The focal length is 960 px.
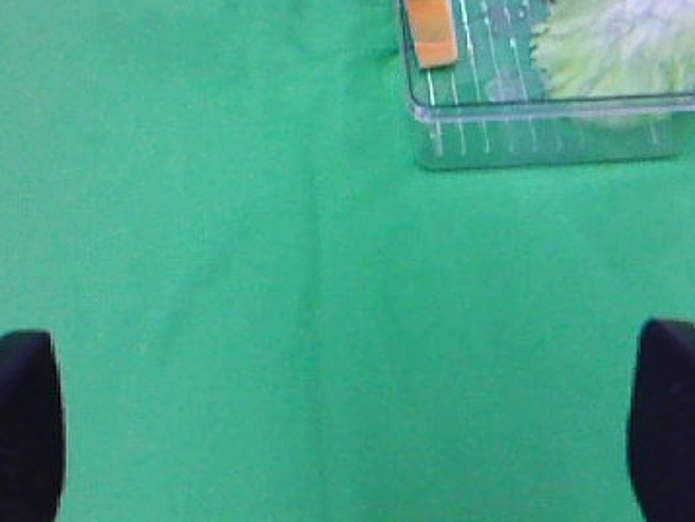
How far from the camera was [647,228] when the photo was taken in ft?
1.376

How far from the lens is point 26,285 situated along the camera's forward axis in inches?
16.06

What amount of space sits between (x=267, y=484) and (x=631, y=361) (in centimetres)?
14.9

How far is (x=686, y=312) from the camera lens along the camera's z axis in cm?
40.0

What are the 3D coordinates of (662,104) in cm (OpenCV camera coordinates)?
(13.0, -6.5, 39.4)

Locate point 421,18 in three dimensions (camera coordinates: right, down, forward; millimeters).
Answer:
(34, -112, 435)

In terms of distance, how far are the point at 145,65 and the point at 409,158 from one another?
0.467 ft

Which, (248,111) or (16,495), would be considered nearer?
(16,495)

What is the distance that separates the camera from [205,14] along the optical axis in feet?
1.594

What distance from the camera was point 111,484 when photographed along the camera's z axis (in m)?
0.367

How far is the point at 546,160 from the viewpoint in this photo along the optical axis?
432 mm

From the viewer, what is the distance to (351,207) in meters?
0.426

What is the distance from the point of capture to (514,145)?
421 millimetres

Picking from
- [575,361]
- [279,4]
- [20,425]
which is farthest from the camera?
[279,4]

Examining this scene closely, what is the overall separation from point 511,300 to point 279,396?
0.336 feet

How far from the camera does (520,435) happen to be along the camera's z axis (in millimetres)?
375

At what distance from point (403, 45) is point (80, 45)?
0.172 meters

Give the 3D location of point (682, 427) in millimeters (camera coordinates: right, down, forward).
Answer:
(36, 18, 109)

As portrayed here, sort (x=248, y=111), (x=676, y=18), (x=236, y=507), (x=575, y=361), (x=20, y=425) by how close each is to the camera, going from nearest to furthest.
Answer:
(x=20, y=425) → (x=236, y=507) → (x=575, y=361) → (x=676, y=18) → (x=248, y=111)

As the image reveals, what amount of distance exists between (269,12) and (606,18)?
0.169m

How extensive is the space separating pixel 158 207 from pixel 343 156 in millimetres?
87

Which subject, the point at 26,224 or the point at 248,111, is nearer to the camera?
the point at 26,224

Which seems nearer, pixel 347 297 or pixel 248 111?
pixel 347 297
